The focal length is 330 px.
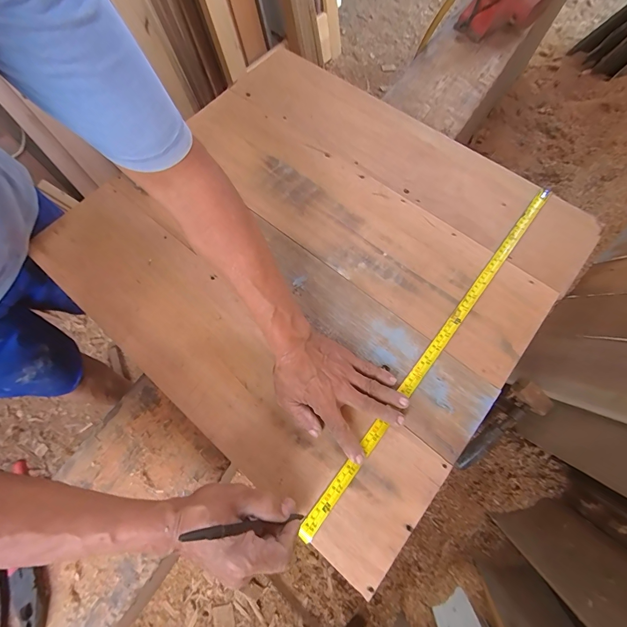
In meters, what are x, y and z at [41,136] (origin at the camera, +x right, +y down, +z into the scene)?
(-0.992, -0.644, 1.202)

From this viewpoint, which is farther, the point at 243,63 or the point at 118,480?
the point at 243,63

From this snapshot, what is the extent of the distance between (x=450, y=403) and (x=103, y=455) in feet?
1.551

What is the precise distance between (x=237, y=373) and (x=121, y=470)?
19.6 centimetres

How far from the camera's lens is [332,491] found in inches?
15.86

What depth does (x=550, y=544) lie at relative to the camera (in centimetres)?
54.8

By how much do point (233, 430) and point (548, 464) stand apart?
25.13 inches

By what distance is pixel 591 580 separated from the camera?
47.2cm

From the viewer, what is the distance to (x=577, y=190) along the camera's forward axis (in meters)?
0.923

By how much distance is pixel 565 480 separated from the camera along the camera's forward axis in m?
0.635

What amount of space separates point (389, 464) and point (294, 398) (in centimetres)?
14.4

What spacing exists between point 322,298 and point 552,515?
567mm

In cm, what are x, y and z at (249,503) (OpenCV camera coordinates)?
(-6.7, 19.8, 34.3)

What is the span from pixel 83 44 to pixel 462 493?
91.4 centimetres

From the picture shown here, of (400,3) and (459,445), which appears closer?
(459,445)

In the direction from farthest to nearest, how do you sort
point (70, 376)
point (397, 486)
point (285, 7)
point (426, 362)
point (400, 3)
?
1. point (400, 3)
2. point (285, 7)
3. point (70, 376)
4. point (426, 362)
5. point (397, 486)

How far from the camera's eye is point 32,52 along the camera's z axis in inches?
8.44

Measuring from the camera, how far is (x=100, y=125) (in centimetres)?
26.0

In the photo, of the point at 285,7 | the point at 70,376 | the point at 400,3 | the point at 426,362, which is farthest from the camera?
the point at 400,3

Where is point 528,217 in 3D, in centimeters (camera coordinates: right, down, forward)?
(35.9, -16.0, 55.0)

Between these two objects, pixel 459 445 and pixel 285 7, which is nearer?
pixel 459 445

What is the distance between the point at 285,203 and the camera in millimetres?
563

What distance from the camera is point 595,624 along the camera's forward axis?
1.414ft
